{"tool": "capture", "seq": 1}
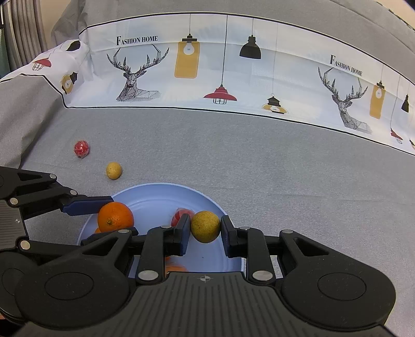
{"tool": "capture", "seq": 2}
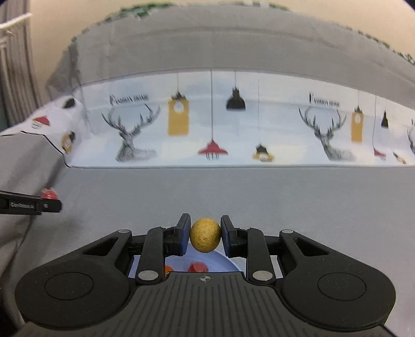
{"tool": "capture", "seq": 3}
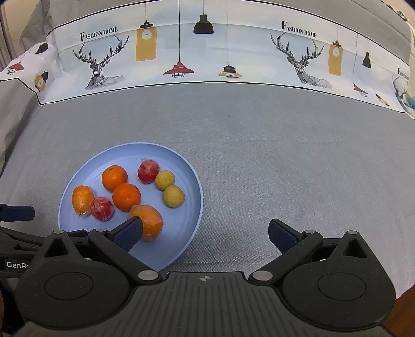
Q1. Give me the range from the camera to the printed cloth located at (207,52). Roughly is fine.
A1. 468 mm

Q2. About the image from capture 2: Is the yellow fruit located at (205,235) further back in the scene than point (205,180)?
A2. No

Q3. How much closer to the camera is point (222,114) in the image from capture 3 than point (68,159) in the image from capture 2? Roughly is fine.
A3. 125 mm

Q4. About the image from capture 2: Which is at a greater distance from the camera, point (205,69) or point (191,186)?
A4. Point (205,69)

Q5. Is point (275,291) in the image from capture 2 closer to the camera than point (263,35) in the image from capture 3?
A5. Yes

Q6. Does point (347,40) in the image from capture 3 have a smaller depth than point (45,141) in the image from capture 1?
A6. No

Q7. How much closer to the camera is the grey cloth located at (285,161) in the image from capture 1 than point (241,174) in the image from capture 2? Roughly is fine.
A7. 124 mm

